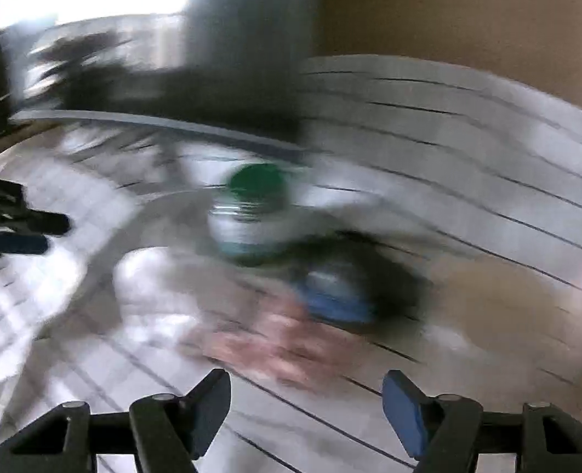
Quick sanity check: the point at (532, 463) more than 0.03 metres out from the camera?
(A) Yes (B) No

(A)

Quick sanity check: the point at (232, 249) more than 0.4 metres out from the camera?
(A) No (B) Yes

(A)

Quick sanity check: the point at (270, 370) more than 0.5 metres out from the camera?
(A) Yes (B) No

(B)

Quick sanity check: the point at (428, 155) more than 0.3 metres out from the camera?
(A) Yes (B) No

(A)

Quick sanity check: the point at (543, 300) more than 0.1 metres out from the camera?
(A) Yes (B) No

(A)

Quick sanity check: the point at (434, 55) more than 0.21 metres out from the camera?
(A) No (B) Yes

(B)

